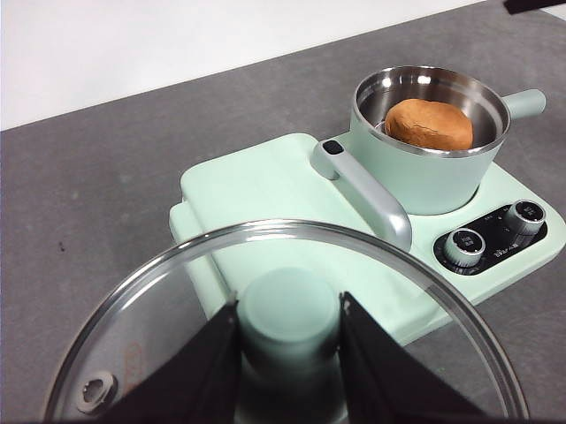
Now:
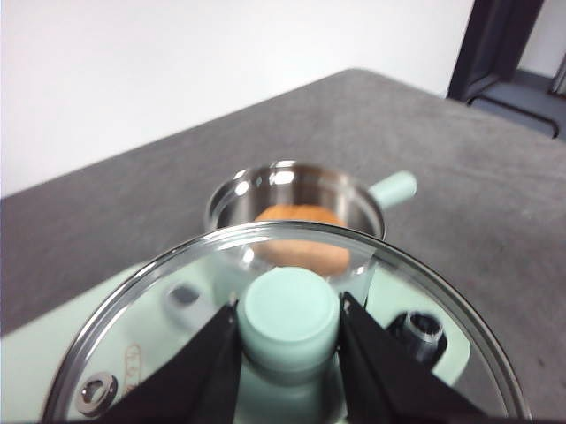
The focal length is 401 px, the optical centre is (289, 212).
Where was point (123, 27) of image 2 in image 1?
out of view
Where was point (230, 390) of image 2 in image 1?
on the gripper
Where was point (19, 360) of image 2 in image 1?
[217, 177]
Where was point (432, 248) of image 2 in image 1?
[547, 172]
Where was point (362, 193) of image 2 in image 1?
[490, 98]
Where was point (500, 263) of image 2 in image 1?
out of view
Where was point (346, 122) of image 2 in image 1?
[484, 49]
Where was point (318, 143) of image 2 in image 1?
[451, 66]
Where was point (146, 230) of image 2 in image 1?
[290, 121]
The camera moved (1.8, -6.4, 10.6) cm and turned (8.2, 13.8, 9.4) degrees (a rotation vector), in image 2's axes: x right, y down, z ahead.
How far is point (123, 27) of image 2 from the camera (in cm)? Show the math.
Same point in image 1: out of view, so can't triangulate
Depth by eye ≈ 57.1 cm
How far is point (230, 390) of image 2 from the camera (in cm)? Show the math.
Same point in image 1: it moves with the camera, so can't triangulate
Depth by eye ≈ 9.6 cm
